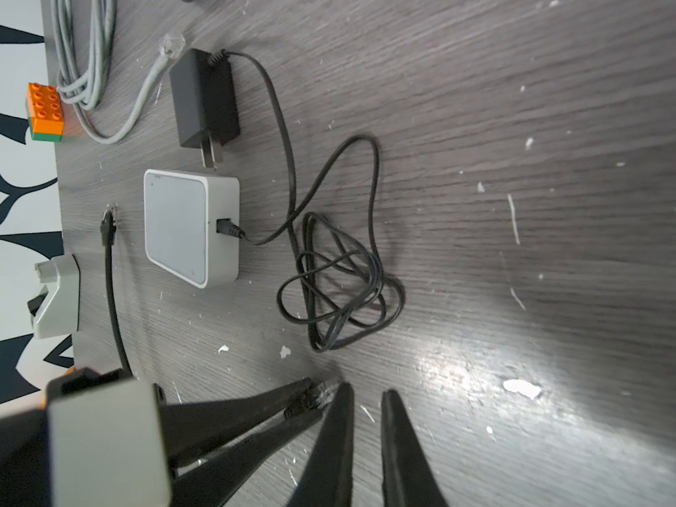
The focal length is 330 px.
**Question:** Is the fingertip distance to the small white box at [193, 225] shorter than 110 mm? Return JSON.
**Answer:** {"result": false}

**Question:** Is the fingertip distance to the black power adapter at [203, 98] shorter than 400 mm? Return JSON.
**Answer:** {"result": true}

